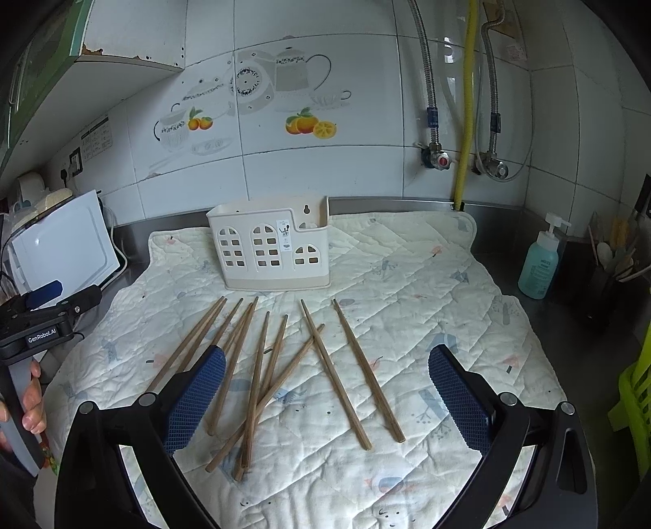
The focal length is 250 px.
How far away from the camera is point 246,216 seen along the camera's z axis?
1.159 ft

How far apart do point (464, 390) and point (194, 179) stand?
2.004ft

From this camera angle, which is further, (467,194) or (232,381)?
(467,194)

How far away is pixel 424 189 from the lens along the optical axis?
47.5 cm

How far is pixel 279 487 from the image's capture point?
0.522ft

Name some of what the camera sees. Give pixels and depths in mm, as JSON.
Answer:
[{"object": "quilt", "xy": [427, 285], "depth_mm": 407}, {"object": "red valve", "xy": [442, 161], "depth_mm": 374}, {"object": "holder", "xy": [271, 248], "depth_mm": 383}, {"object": "pump bottle", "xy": [539, 265], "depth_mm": 327}]

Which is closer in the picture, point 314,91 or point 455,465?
point 455,465

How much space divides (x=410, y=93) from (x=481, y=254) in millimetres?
386

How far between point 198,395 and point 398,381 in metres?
0.227

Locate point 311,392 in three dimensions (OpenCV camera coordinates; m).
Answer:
(-0.014, 0.125, 0.251)

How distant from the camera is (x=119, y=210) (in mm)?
540

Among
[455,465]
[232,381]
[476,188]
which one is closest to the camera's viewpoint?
[455,465]

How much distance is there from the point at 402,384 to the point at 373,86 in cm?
50.1

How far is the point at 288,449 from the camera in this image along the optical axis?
19.5cm

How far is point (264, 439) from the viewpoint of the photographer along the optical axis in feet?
0.668

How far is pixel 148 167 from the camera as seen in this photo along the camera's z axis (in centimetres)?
47.4

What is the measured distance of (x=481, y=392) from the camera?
0.066 m

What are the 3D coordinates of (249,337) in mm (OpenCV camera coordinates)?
(-105, 83, 329)
